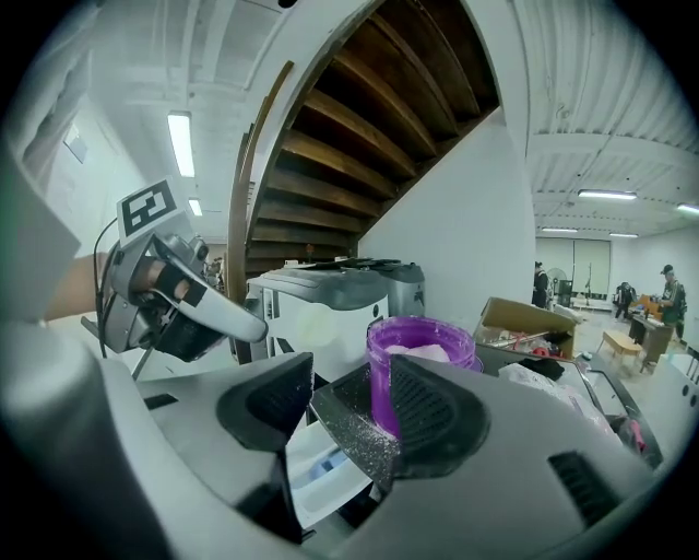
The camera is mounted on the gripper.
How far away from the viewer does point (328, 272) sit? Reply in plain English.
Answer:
Depth: 0.651 m.
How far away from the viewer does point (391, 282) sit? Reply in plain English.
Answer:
Depth: 1.125 m.
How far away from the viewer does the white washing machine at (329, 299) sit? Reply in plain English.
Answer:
Depth: 0.539 m.
